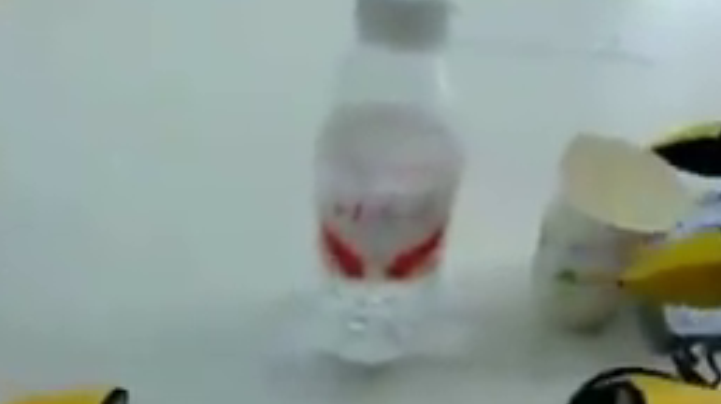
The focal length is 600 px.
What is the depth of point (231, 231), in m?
0.337
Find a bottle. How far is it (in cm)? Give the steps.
Location: (377, 183)
Edges: (315, 173), (461, 173)
Size in the image = 461 − 315 = 146 px
Real size ≈ 5.3 cm
Depth = focal length × real size / size in the image = 600 × 5.3 / 146 = 21.8 cm
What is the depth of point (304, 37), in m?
0.540
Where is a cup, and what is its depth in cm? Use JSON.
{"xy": [610, 225], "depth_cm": 24.4}
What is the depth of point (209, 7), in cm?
59.0
